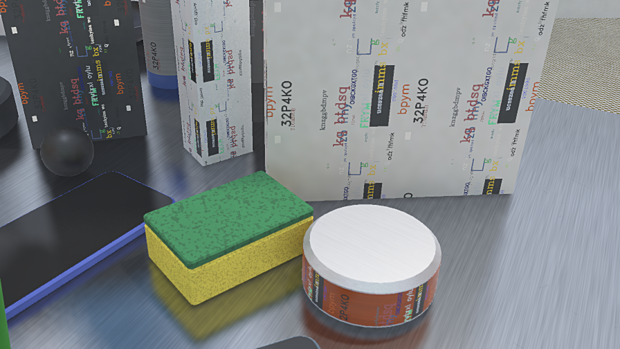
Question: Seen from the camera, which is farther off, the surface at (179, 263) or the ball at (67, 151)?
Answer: ball at (67, 151)

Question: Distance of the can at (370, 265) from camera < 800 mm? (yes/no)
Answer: yes

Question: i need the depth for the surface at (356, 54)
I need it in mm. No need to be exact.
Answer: 418

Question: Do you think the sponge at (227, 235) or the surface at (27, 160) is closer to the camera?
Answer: sponge at (227, 235)

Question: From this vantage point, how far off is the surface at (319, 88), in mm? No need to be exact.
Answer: 429

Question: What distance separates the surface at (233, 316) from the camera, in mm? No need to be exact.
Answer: 374

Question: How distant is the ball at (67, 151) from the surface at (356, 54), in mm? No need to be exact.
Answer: 232

